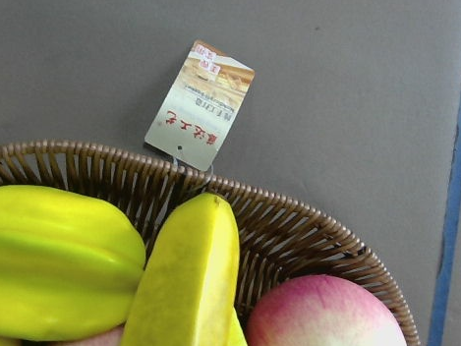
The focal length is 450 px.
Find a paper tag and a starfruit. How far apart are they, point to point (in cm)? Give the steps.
Paper tag: pixel (193, 122), depth: about 26.8 cm
Starfruit: pixel (35, 262), depth: about 19.7 cm
Offset across the image: about 9.9 cm
Depth offset = 26.8 - 19.7 = 7.1 cm
Total distance = sqrt(offset across the image^2 + depth offset^2) = sqrt(9.9^2 + 7.1^2) = 12.2 cm
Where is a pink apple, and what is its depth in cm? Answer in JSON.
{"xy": [323, 338], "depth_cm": 20.1}
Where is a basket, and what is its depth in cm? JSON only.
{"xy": [289, 240], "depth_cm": 25.9}
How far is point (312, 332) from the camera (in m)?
0.203
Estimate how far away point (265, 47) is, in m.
0.286
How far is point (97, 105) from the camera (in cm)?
27.3
